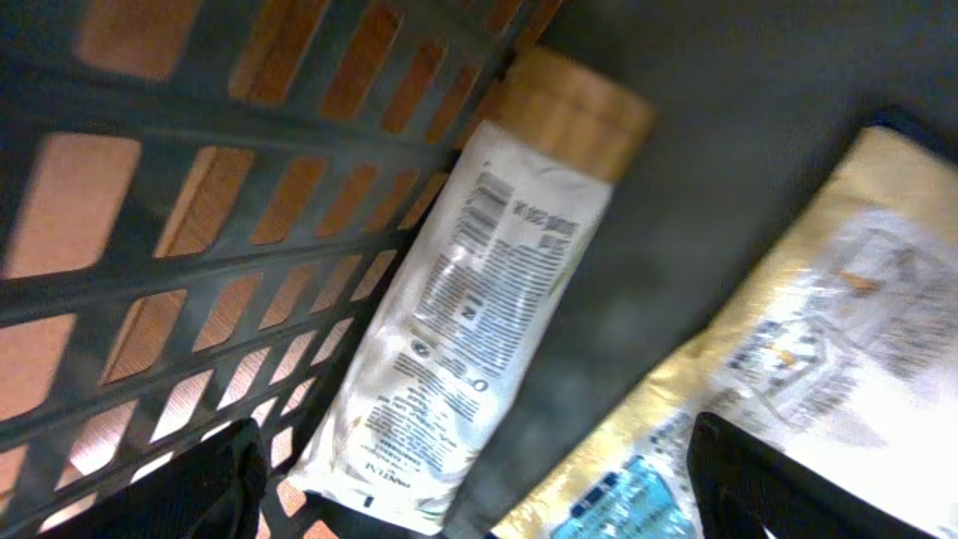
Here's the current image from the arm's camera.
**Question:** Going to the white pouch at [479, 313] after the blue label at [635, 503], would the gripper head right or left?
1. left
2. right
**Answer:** 1.

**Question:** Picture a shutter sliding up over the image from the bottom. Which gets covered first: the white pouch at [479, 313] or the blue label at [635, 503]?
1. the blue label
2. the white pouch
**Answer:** 1.

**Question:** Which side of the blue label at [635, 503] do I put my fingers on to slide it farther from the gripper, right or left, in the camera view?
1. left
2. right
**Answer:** 1.

